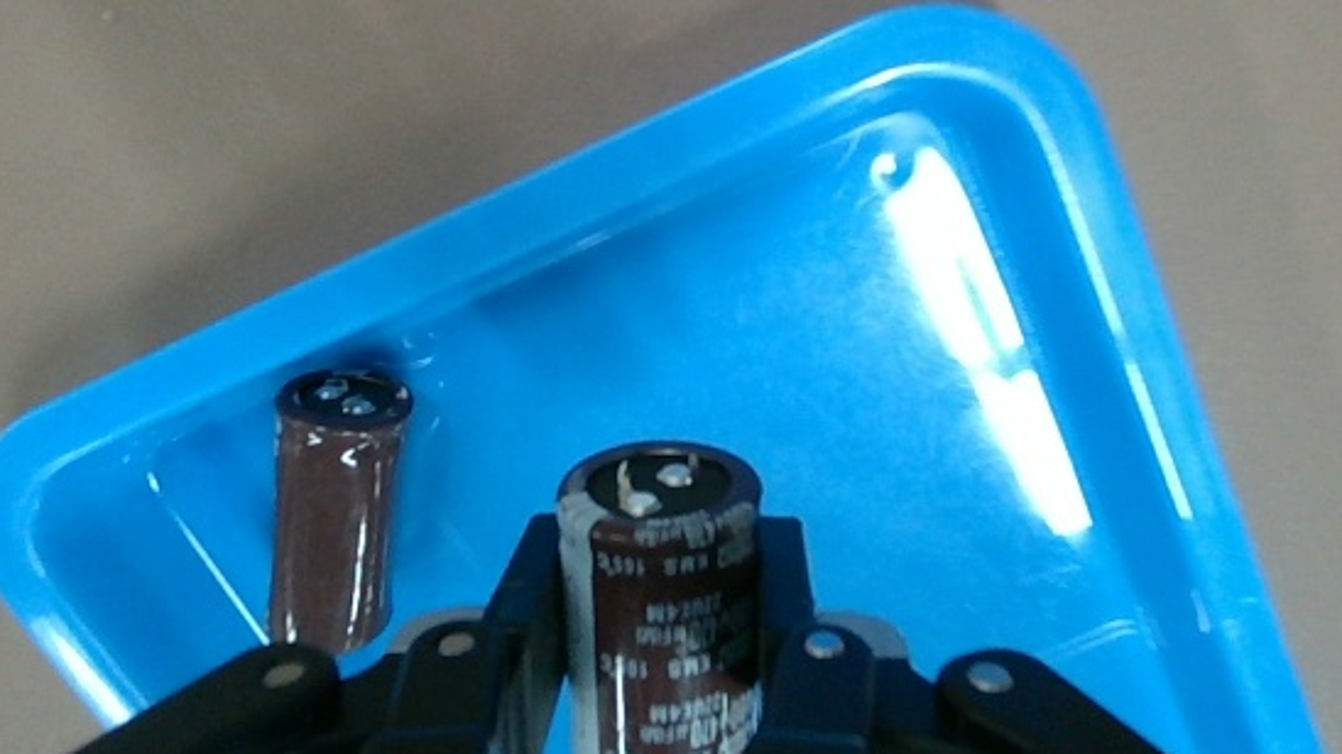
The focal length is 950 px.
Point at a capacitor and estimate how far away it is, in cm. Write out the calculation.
Pixel: (341, 417)
Endpoints: (277, 509), (390, 512)
Span in the image = √((390 − 277)² + (512 − 509)²) = 113 px
Physical span ≈ 2.4 cm
Distance from the camera = focal length × physical span ÷ span in the image = 950 × 2.4 ÷ 113 = 20.2 cm
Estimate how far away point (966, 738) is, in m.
0.10
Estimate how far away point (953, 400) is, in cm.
23.1
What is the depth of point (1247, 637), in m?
0.21
